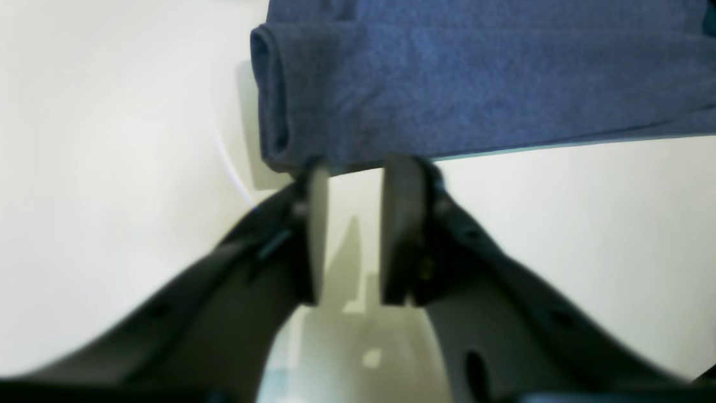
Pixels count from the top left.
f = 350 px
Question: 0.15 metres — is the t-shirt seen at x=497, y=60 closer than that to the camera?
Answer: No.

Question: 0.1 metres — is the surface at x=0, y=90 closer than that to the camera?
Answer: No.

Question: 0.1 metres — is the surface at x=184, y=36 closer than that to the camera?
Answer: No.

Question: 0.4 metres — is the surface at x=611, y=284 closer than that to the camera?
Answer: Yes.

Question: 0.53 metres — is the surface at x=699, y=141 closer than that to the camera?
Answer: Yes.

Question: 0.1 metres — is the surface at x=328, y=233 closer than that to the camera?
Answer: No.

